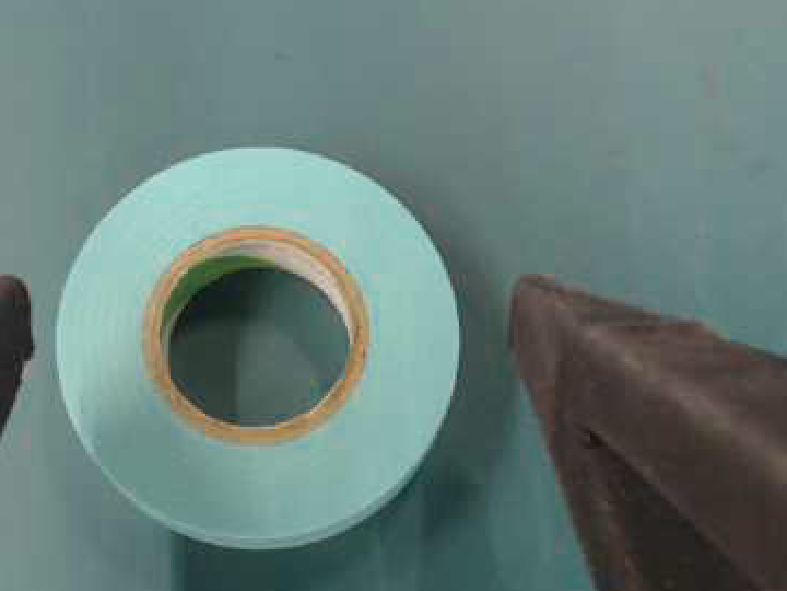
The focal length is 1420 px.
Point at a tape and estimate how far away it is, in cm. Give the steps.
Pixel: (280, 484)
Edges: (57, 349), (457, 349)
Apparent size = 457 - 57 = 400 px
Real size ≈ 5.2 cm
Distance = focal length * real size / apparent size = 1420 * 5.2 / 400 = 18.5 cm
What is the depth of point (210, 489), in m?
0.183
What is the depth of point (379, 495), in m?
0.179
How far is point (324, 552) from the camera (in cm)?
18.8
